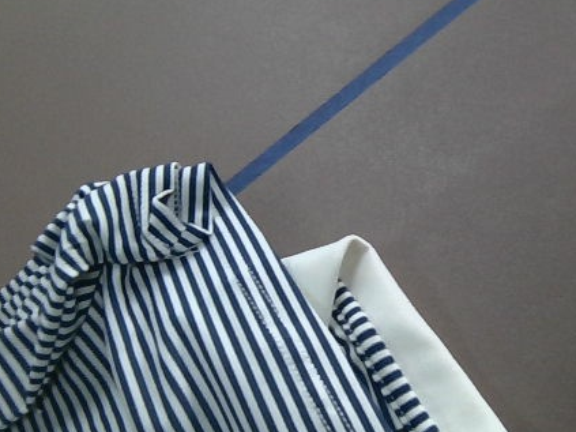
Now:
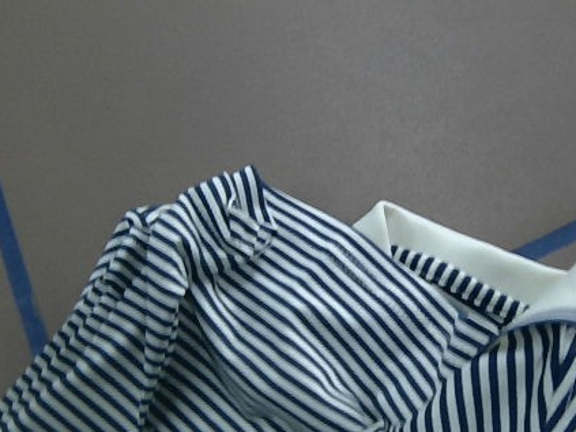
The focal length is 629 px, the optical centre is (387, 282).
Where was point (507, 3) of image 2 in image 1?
out of view
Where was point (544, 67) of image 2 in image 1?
out of view
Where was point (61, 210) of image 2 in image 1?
out of view
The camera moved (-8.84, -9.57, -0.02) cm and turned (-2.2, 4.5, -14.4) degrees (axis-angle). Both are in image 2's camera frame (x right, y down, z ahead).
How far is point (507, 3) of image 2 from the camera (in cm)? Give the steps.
In image 1: out of view, so can't triangulate
Depth by eye ≈ 36.3 cm
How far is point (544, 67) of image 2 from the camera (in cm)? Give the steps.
In image 1: out of view, so can't triangulate
Depth by eye ≈ 34.6 cm
